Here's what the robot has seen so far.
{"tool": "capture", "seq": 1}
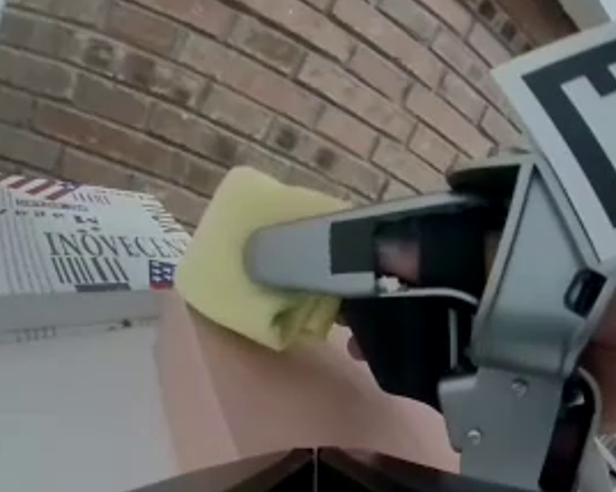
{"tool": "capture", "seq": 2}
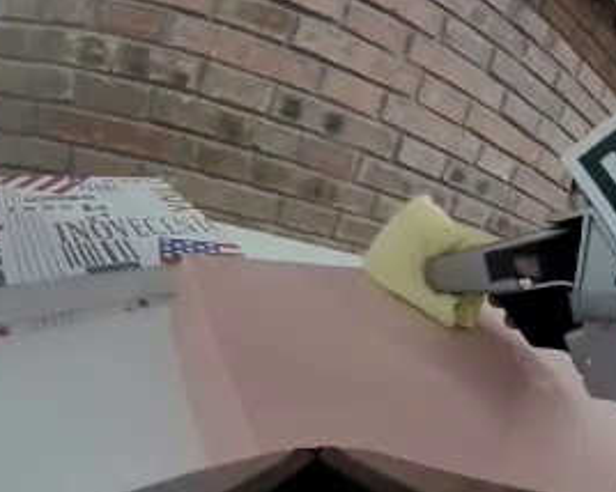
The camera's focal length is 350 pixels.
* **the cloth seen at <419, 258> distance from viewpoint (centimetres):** 25.5
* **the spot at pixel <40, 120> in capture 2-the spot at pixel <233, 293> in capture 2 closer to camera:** spot at pixel <233, 293> in capture 2
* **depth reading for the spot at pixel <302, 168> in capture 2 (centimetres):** 61.2
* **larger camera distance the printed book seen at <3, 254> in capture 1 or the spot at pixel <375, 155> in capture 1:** spot at pixel <375, 155> in capture 1
